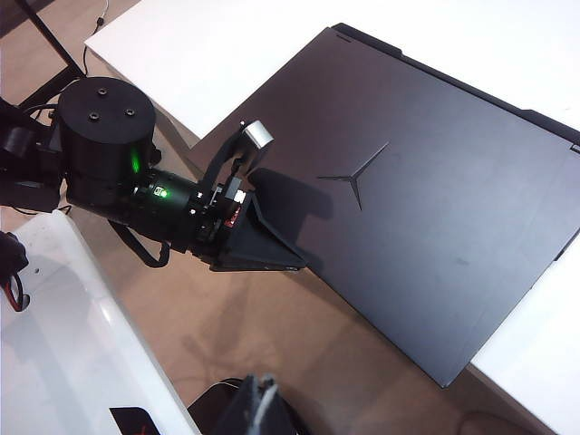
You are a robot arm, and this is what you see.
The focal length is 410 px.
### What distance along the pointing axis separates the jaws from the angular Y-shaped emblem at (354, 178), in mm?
305 mm

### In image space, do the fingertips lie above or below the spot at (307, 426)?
above

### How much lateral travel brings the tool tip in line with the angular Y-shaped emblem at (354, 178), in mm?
right: 61 mm

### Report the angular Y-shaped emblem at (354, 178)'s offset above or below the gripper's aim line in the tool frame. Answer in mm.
down: 98 mm

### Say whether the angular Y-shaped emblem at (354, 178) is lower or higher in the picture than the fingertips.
higher

